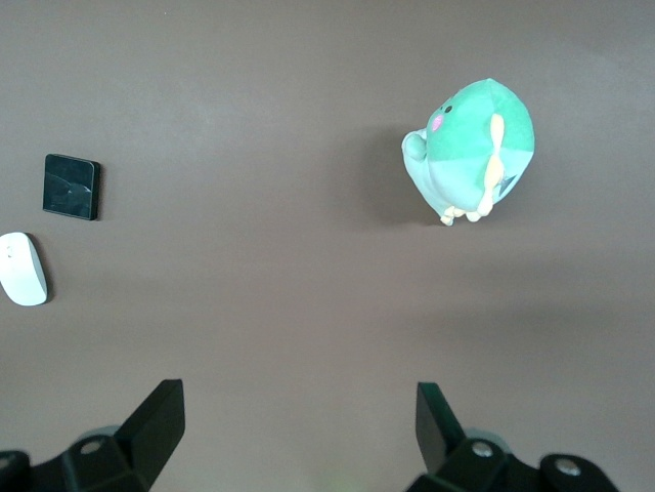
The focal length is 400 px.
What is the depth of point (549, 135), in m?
0.530
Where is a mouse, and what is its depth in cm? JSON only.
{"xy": [22, 269], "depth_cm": 57.7}
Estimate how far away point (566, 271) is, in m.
0.555
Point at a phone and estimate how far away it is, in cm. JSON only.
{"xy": [71, 186], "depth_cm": 56.1}
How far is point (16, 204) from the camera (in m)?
0.584
